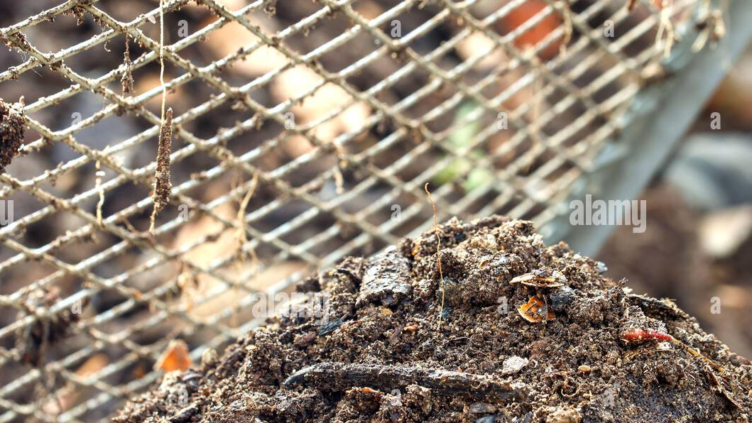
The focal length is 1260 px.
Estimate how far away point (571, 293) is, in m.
0.55
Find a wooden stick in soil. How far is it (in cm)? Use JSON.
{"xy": [404, 380], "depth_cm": 53.6}
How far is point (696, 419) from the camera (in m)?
0.53
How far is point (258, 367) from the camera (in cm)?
57.0
